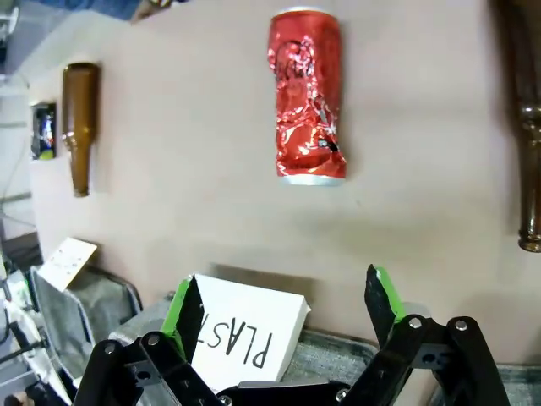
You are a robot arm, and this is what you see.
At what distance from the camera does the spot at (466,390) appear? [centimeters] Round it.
7
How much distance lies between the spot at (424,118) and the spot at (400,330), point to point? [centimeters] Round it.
17
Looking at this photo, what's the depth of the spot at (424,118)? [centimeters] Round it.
20
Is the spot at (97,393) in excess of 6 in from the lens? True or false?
false
